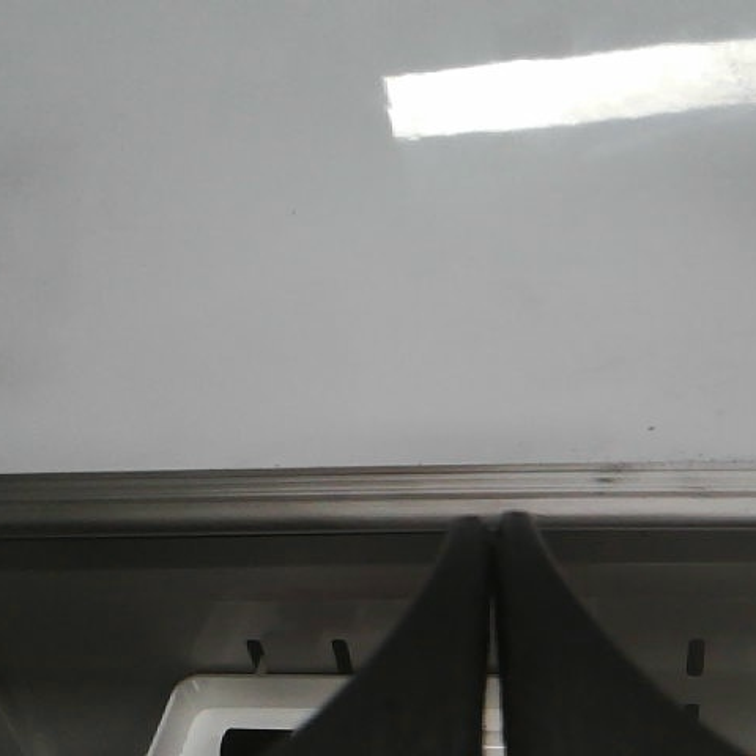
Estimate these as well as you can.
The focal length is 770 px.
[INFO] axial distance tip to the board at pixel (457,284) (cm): 16
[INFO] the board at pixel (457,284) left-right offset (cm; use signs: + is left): 1
